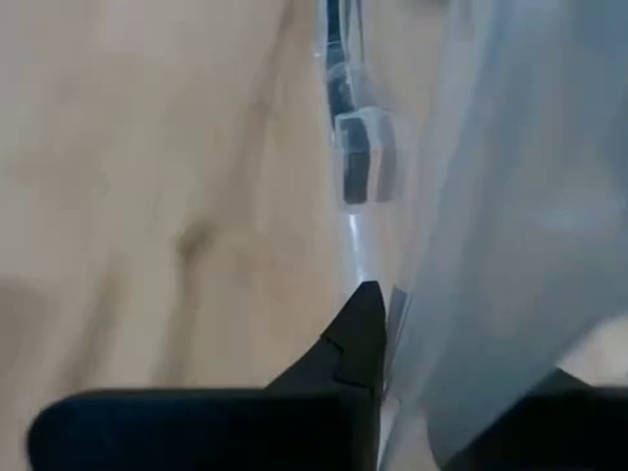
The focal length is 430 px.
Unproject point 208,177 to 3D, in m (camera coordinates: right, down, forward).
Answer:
(-0.062, -0.035, 0.259)

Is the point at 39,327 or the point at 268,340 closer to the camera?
the point at 39,327

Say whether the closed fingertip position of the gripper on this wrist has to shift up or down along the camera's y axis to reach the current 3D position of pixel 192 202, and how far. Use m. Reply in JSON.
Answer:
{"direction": "up", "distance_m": 0.037}

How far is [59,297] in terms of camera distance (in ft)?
0.63

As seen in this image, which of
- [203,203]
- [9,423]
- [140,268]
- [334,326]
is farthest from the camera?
[203,203]

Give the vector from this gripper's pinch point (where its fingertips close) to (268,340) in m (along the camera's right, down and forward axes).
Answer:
(-0.043, 0.035, 0.111)

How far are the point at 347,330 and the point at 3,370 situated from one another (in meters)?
0.16

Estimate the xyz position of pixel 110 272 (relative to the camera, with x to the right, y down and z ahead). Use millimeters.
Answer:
(-95, 17, 207)

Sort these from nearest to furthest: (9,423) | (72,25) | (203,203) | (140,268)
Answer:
(9,423) → (140,268) → (203,203) → (72,25)

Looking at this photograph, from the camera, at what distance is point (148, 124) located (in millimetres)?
261

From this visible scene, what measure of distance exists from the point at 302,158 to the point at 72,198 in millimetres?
142

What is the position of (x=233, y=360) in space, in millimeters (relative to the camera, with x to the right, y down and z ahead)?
(-38, 60, 207)

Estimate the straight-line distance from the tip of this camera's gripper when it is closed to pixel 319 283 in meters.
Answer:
0.14

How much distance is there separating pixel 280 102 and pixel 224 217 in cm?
11.9

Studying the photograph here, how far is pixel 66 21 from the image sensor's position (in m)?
0.28

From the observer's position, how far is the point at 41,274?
0.638ft

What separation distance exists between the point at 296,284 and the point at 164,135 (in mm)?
120

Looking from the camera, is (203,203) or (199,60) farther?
(199,60)

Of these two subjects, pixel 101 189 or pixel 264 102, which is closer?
pixel 101 189

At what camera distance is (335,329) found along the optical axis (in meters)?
0.08

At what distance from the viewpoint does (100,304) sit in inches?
7.77

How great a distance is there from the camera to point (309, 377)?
61 mm

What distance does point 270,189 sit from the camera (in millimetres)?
273

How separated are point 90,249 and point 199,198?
0.205 ft

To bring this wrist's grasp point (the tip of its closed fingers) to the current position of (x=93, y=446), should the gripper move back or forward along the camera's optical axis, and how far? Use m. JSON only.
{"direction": "back", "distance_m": 0.070}

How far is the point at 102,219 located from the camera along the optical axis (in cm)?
21.9
